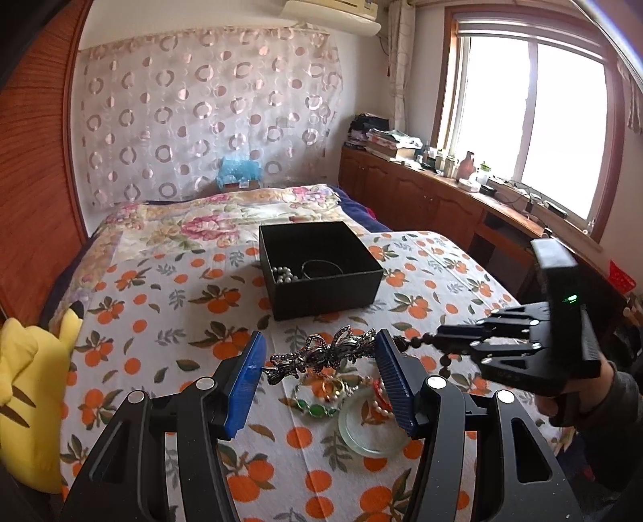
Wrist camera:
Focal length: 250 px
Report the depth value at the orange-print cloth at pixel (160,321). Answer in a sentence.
The z-distance from the camera to the orange-print cloth at pixel (160,321) is 24.3 cm.
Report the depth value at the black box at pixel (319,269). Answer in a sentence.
The z-distance from the camera to the black box at pixel (319,269) is 34.8 cm.
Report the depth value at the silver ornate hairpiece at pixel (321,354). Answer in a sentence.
The z-distance from the camera to the silver ornate hairpiece at pixel (321,354) is 13.0 cm.
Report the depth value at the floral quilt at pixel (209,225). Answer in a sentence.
The z-distance from the camera to the floral quilt at pixel (209,225) is 106.0 cm.
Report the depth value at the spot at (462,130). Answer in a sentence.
The z-distance from the camera to the spot at (462,130) is 153.9 cm.
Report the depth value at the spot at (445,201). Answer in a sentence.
The z-distance from the camera to the spot at (445,201) is 133.3 cm.
